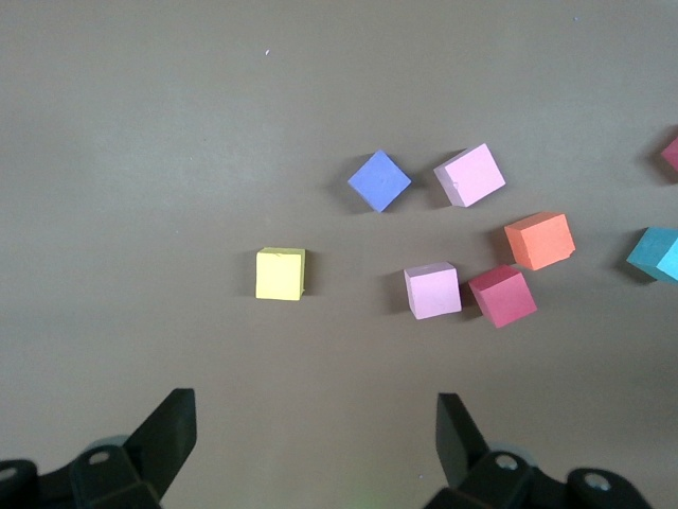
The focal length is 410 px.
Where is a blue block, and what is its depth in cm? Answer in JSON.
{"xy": [379, 180], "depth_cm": 53.0}
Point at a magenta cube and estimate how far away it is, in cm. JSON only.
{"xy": [500, 291], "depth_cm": 55.6}
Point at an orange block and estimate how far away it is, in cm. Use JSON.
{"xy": [540, 239], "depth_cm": 54.4}
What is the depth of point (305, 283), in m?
0.612
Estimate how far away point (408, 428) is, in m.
0.649
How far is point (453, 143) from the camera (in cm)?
58.2
